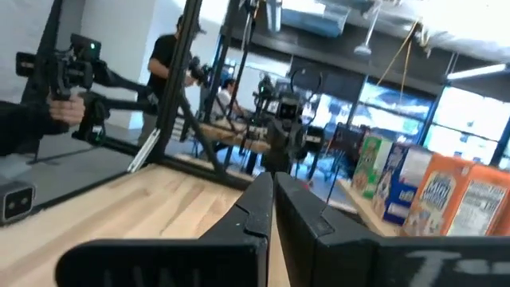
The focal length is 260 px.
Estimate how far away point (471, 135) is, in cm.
440.2
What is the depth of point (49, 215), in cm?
41.6
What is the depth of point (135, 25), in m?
3.604
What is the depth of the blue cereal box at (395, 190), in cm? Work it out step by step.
Real size ≈ 12.1 cm
Opposite edges: (384, 219), (414, 145)
Size in the image = √((414 - 384)² + (219 - 145)²) = 80 px
Depth = focal length · real size / size in the image = 260 · 12.1 / 80 = 39.3 cm
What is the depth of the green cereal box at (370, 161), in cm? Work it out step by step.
Real size ≈ 11.8 cm
Opposite edges: (359, 193), (380, 137)
Size in the image = √((380 - 359)² + (193 - 137)²) = 60 px
Depth = focal length · real size / size in the image = 260 · 11.8 / 60 = 51.1 cm
